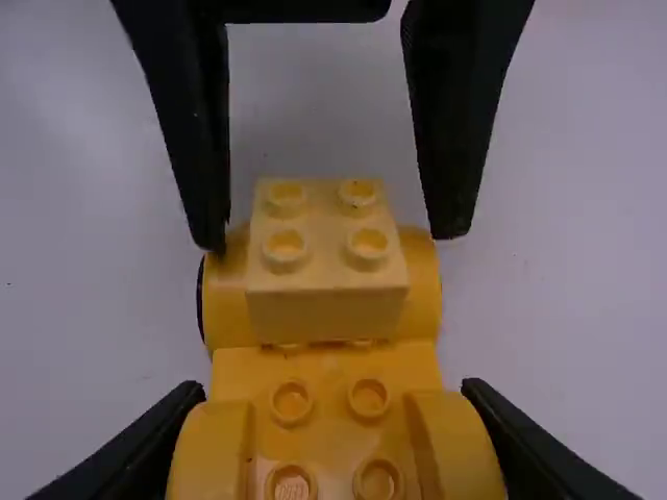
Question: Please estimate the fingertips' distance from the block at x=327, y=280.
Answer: 3.3 cm away.

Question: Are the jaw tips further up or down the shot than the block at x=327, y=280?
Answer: The jaw tips are further down in the shot.

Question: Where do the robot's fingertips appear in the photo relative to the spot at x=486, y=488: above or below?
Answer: In the photo, the robot's fingertips are above the spot at x=486, y=488.

